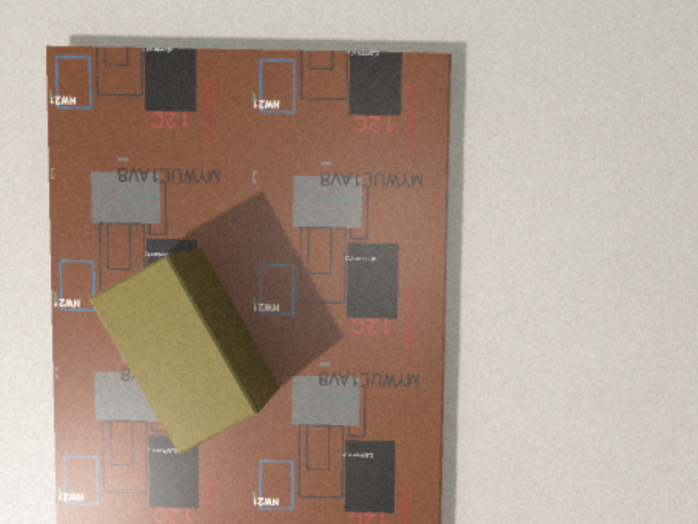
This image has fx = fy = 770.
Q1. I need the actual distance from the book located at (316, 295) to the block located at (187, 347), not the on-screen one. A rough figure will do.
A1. My estimate is 5cm.

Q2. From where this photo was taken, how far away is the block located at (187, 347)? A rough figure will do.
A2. 25cm from the camera.

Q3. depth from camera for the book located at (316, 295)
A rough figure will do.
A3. Approximately 29cm.

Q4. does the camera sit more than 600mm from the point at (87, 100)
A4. Nope.

